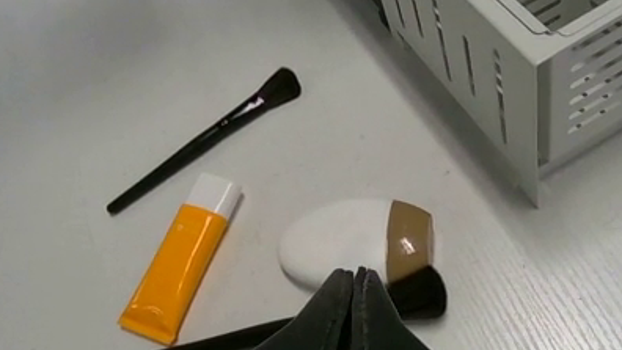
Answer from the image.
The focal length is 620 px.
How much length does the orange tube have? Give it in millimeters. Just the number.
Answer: 115
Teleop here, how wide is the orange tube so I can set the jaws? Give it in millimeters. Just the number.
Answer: 34
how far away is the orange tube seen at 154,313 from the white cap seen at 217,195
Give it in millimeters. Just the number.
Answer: 88
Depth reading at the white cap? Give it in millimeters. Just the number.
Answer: 422
